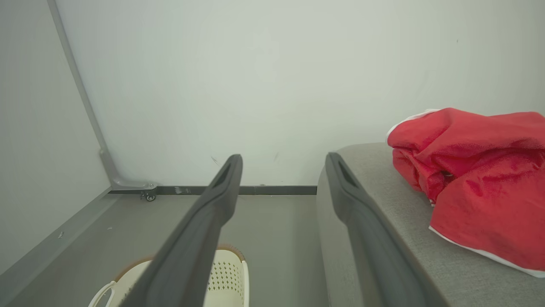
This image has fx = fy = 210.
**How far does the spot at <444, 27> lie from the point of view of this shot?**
0.620 m.

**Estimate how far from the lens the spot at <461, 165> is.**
0.247 m.

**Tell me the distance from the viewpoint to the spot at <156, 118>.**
0.869 m.

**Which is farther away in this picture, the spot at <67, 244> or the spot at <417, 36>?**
The spot at <67, 244>.

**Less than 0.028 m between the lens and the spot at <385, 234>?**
No.

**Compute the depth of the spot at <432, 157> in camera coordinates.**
0.264 m.

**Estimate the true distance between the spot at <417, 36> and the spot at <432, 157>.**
0.584 m.

